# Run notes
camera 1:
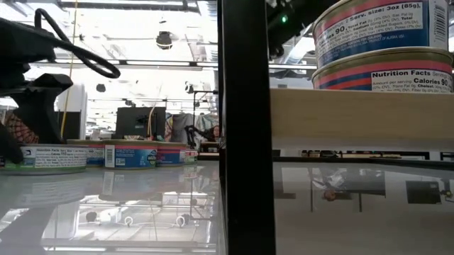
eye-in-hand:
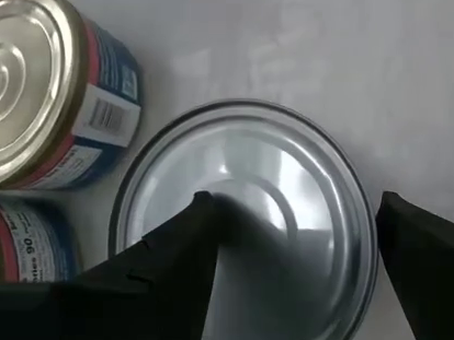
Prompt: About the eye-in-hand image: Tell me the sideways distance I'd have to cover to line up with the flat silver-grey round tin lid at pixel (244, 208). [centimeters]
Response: 1.6 cm to the left

